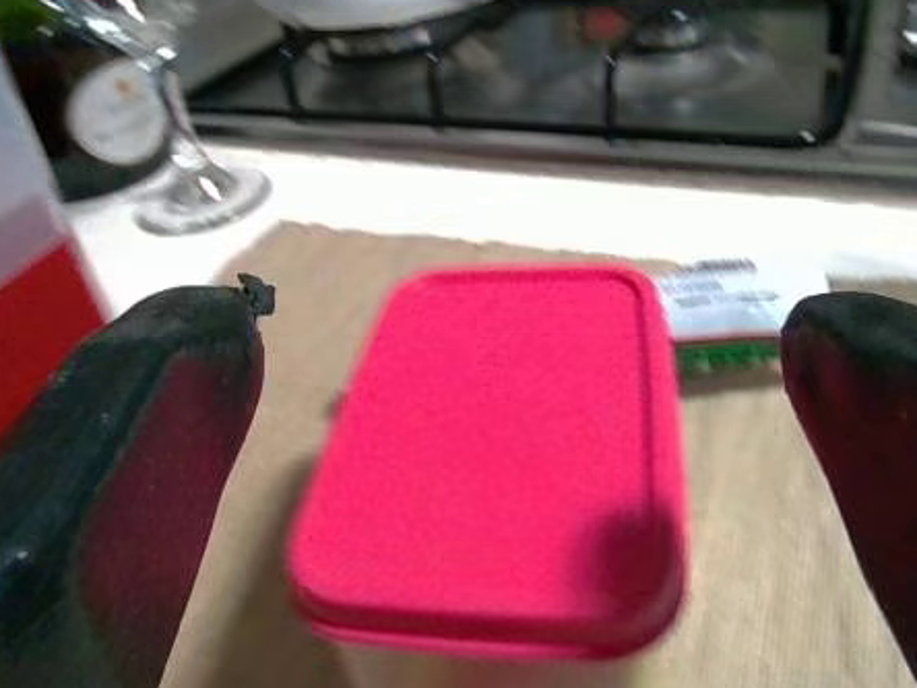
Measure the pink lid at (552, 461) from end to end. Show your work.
Actual span ≈ 6.4 cm
Edges: (323, 461), (682, 461)
Apparent span = 682 - 323 = 359 px
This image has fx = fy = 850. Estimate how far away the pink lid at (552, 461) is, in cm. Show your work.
Distance = focal length · actual span / apparent span = 850 · 6.4 / 359 = 15.2 cm
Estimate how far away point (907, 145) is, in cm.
32.7
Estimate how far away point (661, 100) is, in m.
0.40
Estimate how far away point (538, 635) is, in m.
0.12
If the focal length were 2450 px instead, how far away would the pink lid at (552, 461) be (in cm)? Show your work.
Distance = focal length · actual span / apparent span = 2450 · 6.4 / 359 = 43.7 cm
